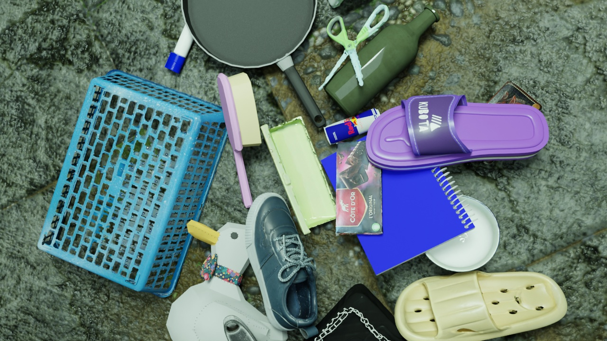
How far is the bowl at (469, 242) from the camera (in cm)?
68.3
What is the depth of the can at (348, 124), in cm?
72.5
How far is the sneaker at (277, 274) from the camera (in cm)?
69.6
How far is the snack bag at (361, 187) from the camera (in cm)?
69.2
